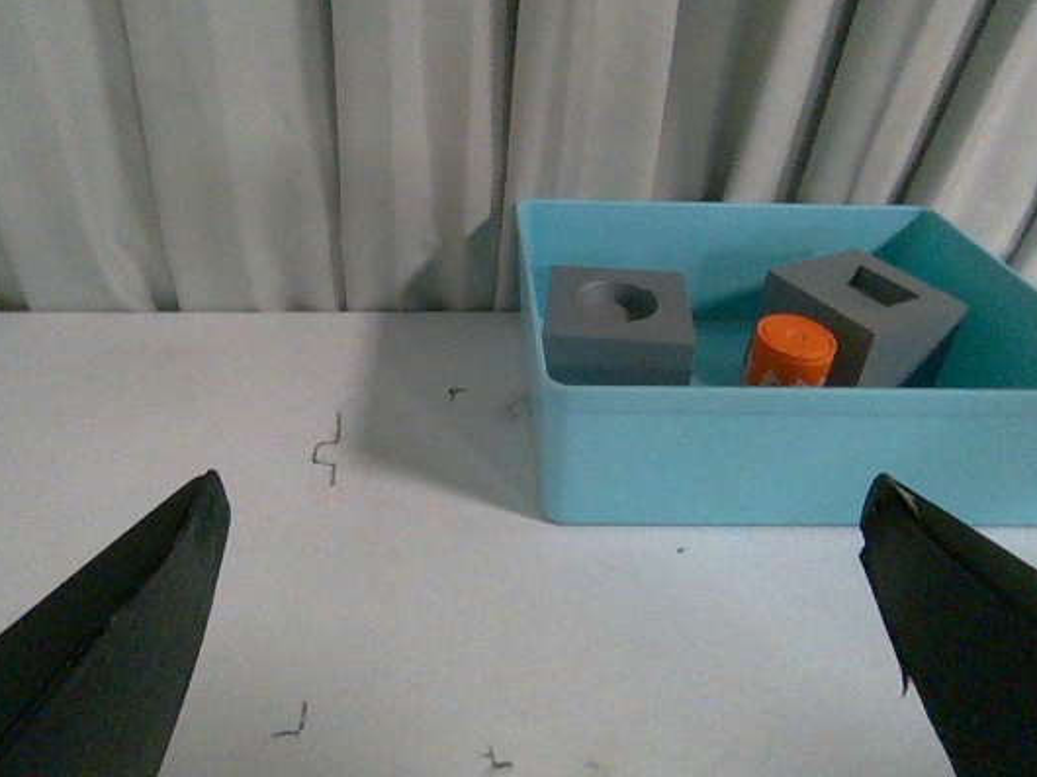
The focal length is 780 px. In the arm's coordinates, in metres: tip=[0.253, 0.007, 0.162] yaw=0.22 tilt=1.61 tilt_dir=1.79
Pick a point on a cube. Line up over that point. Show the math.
Cube: at (895, 321)
Where the gripper would land: below the image
Gap right in the image: about 0.263 m
Gap up in the image: about 0.334 m
Image right, in the arm's axes = (cos(yaw), sin(yaw)) = (cos(0.22), sin(0.22)) = (0.976, 0.218)
Image up, in the arm's axes = (-sin(yaw), cos(yaw)) = (-0.218, 0.976)
Move = gap right * image right + gap up * image up = 0.263 * (0.976, 0.218) + 0.334 * (-0.218, 0.976) = (0.184, 0.383) m
Goal = tip + move = (0.253, 0.007) + (0.184, 0.383) = (0.437, 0.390) m
Distance to move = sqrt(0.184^2 + 0.383^2) = 0.425 m
Lined up before moving (within 0.02 m)? 0.425 >= 0.02, so no
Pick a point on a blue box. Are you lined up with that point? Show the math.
Blue box: at (713, 453)
Where the gripper would land: below the image
Gap right in the image: about 0.132 m
Gap up in the image: about 0.246 m
Image right, in the arm's axes = (cos(yaw), sin(yaw)) = (cos(0.22), sin(0.22)) = (0.976, 0.218)
Image up, in the arm's axes = (-sin(yaw), cos(yaw)) = (-0.218, 0.976)
Move = gap right * image right + gap up * image up = 0.132 * (0.976, 0.218) + 0.246 * (-0.218, 0.976) = (0.075, 0.269) m
Goal = tip + move = (0.253, 0.007) + (0.075, 0.269) = (0.328, 0.276) m
Distance to move = sqrt(0.075^2 + 0.269^2) = 0.279 m
Lined up (within 0.02 m)? 0.279 >= 0.02, so no
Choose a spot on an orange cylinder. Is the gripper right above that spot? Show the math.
Orange cylinder: at (791, 347)
Where the gripper would land: below the image
Gap right in the image: about 0.195 m
Gap up in the image: about 0.316 m
Image right, in the arm's axes = (cos(yaw), sin(yaw)) = (cos(0.22), sin(0.22)) = (0.976, 0.218)
Image up, in the arm's axes = (-sin(yaw), cos(yaw)) = (-0.218, 0.976)
Move = gap right * image right + gap up * image up = 0.195 * (0.976, 0.218) + 0.316 * (-0.218, 0.976) = (0.121, 0.351) m
Goal = tip + move = (0.253, 0.007) + (0.121, 0.351) = (0.374, 0.358) m
Distance to move = sqrt(0.121^2 + 0.351^2) = 0.371 m
Lined up (within 0.02 m)? 0.371 >= 0.02, so no
